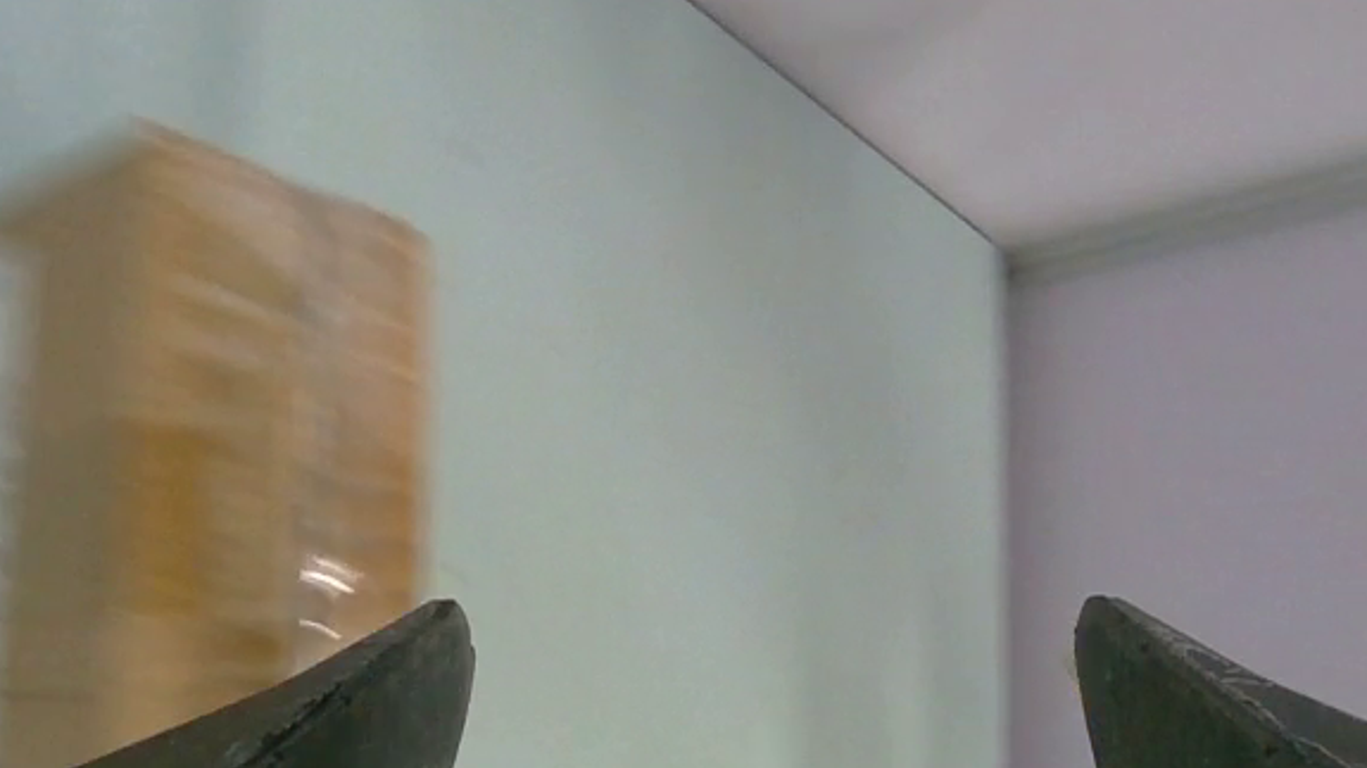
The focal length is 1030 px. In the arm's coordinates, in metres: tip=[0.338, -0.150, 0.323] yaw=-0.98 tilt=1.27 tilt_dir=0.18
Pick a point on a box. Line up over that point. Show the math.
Box: pixel (141, 486)
Where the gripper would land: (49, 662)
Gap right in the image ~ -0.037 m, ignoring height (the point only appears right of the landing spot because of the viewpoint)
Gap up in the image ~ 0.033 m
Image right, in the arm's axes = (cos(yaw), sin(yaw)) = (cos(-0.98), sin(-0.98)) = (0.557, -0.830)
Image up, in the arm's axes = (-sin(yaw), cos(yaw)) = (0.830, 0.557)
Move = gap right * image right + gap up * image up = -0.037 * (0.557, -0.830) + 0.033 * (0.830, 0.557) = (0.007, 0.049) m
Goal = tip + move = (0.338, -0.150) + (0.007, 0.049) = (0.345, -0.101) m
Distance to move = sqrt(0.007**2 + 0.049**2) = 0.049 m
Lined up before the move (within 0.02 m)? 0.049 >= 0.02, so no
